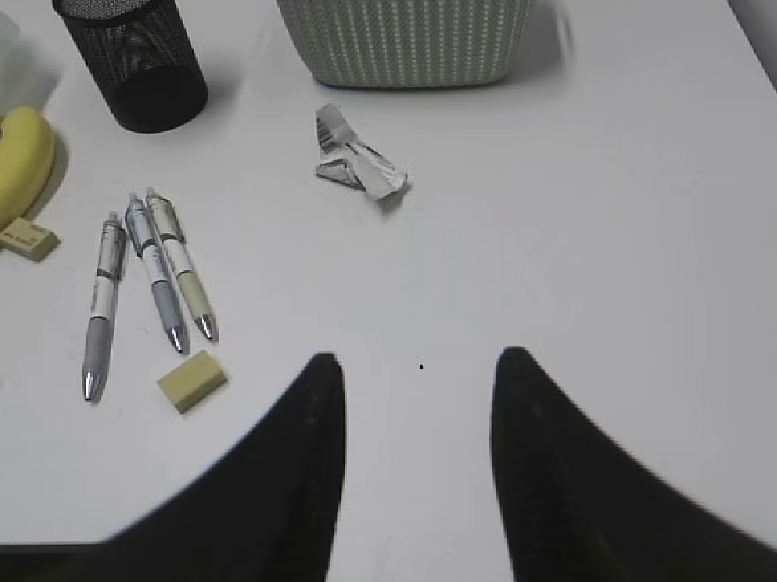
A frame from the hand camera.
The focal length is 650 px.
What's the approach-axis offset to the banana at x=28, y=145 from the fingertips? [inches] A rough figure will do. 14 in
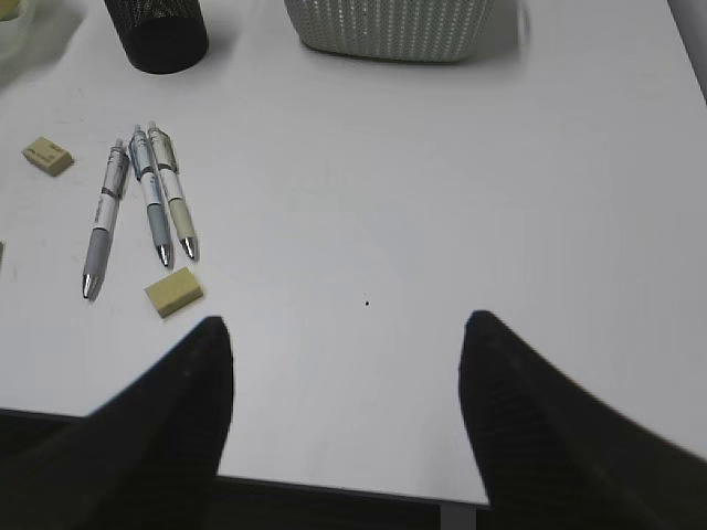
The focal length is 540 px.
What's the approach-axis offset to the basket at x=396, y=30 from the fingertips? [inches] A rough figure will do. 15 in
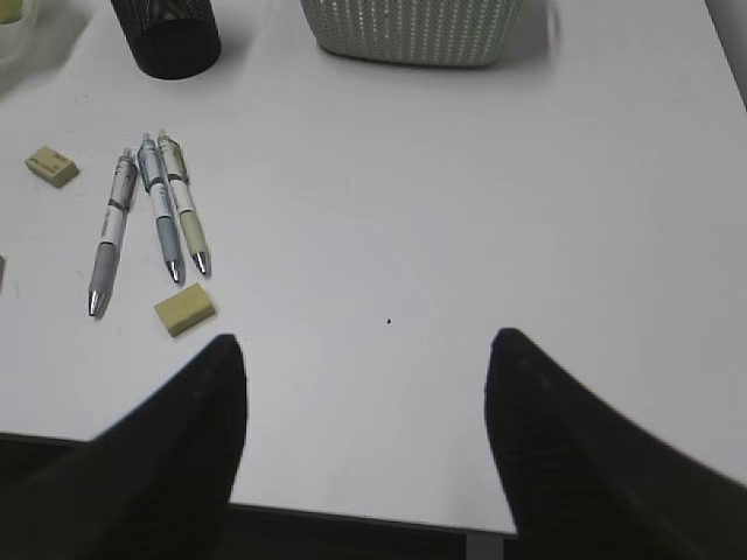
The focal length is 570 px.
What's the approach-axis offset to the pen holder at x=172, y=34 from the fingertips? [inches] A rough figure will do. 15 in
